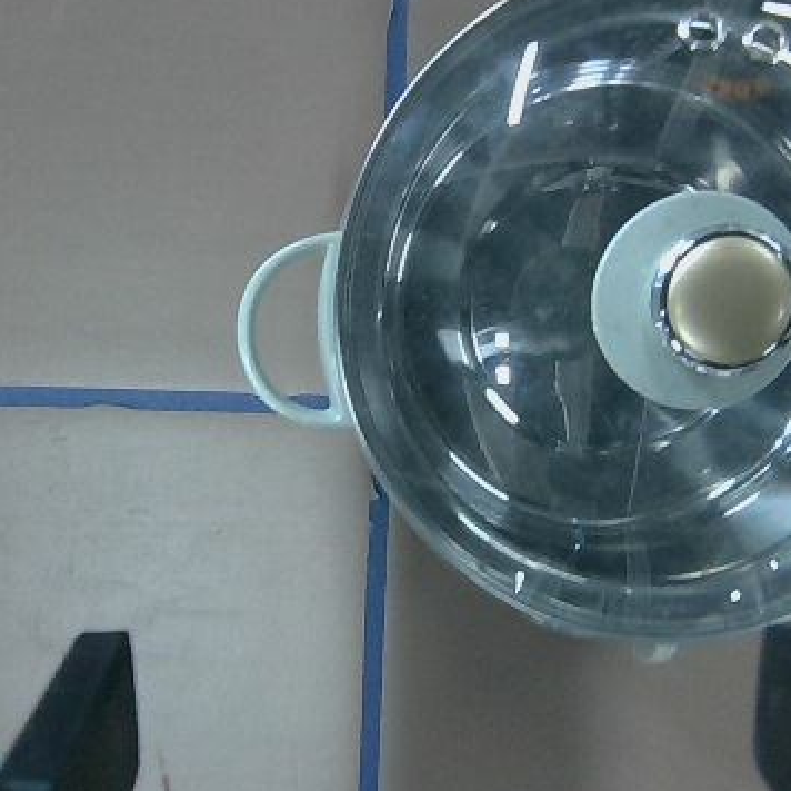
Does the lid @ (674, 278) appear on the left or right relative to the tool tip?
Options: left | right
right
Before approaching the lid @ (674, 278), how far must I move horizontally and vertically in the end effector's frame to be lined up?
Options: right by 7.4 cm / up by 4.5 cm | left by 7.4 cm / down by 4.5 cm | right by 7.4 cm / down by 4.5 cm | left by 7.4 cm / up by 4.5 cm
right by 7.4 cm / up by 4.5 cm
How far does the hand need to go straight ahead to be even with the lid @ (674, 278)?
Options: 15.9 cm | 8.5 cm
15.9 cm
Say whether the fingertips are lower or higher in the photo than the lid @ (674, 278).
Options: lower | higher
lower
